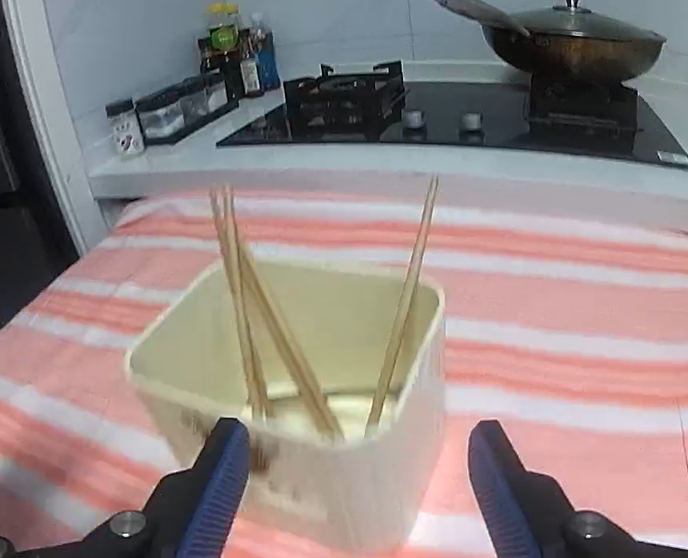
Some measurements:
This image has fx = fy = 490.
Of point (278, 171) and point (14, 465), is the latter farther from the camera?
no
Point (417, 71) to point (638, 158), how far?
627 millimeters
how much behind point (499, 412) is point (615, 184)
176 millimeters
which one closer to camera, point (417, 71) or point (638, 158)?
point (638, 158)
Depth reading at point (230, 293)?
329 millimeters
